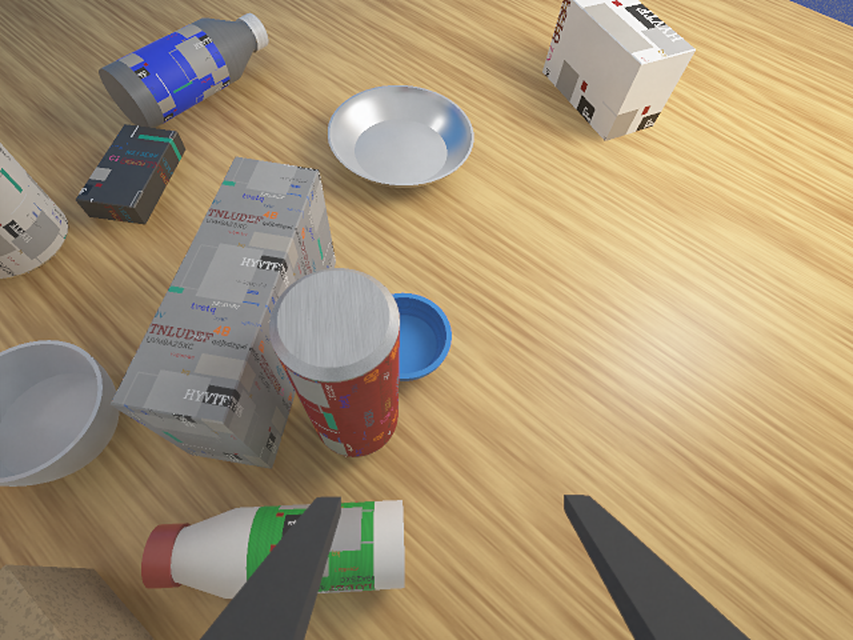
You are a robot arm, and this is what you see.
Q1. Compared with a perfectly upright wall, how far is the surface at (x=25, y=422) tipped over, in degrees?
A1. 90

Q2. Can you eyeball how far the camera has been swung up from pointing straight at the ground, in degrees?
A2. 29

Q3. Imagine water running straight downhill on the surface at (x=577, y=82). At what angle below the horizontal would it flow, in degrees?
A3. 90

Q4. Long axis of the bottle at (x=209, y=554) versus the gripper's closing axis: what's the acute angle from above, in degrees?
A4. 2

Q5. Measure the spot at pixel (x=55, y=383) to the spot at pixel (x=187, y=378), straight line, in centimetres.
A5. 16

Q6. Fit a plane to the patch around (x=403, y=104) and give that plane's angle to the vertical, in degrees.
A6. 48

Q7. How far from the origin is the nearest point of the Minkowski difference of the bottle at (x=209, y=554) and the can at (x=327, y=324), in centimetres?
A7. 3

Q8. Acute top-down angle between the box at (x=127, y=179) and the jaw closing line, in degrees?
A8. 82

